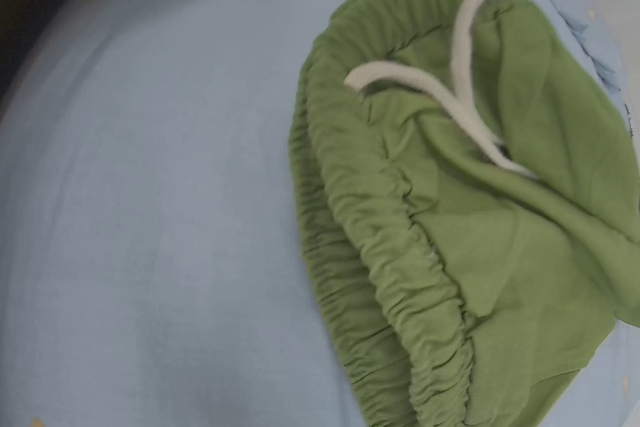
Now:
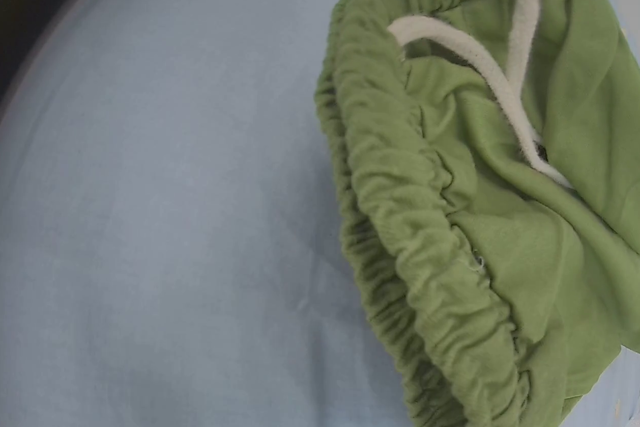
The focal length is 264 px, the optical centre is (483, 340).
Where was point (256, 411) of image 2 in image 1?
[301, 396]
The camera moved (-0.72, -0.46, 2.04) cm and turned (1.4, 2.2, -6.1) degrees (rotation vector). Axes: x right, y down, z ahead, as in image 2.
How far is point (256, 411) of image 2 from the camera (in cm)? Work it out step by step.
Same point in image 1: (301, 396)
Lens distortion: too large to triangulate
Estimated depth: about 5.4 cm
